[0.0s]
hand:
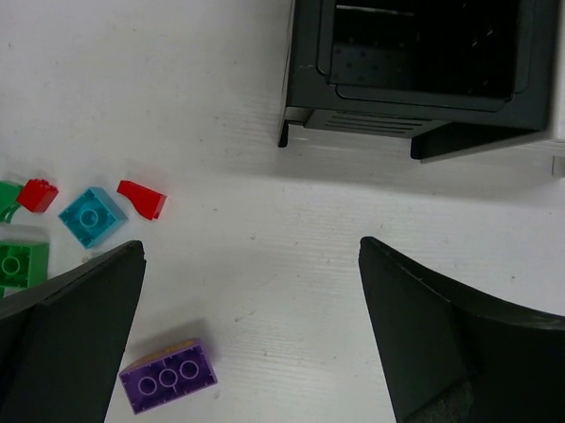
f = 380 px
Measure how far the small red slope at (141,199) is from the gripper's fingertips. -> Approximately 14.7 cm.
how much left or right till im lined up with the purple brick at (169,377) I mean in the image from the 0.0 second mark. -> Left: 6.2 cm.
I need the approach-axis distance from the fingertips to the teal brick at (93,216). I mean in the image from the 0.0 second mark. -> Approximately 8.2 cm.
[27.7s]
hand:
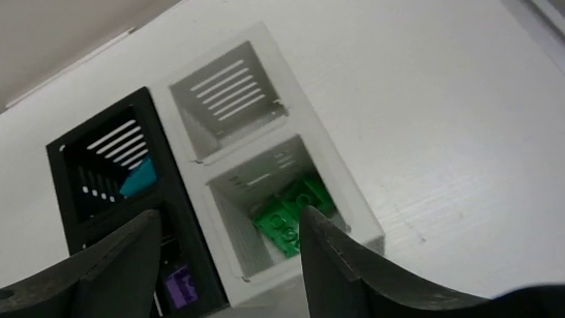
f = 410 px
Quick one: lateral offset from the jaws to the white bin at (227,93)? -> Left: 0.9 cm.
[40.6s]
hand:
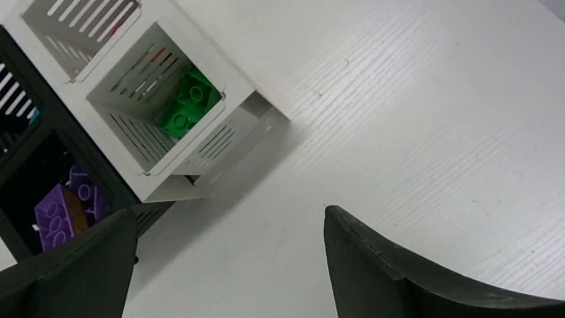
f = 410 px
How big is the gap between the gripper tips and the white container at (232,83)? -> Approximately 13.1 cm.
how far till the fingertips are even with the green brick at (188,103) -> Approximately 19.4 cm.
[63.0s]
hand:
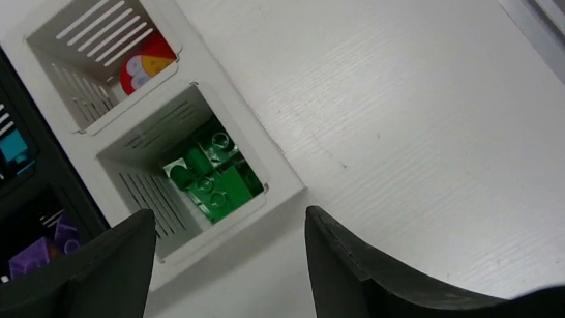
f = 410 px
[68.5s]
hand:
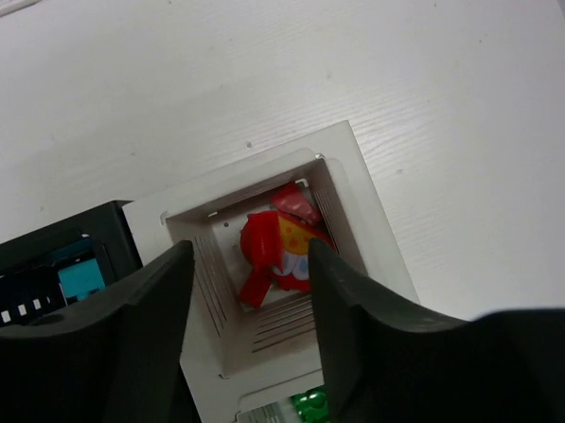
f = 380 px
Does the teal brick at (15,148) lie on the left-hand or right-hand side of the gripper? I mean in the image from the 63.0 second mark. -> Left.
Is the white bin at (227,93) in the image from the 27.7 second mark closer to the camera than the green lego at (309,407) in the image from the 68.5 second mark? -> No.
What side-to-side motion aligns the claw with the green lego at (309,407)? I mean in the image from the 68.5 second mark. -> Right: 3.5 cm.
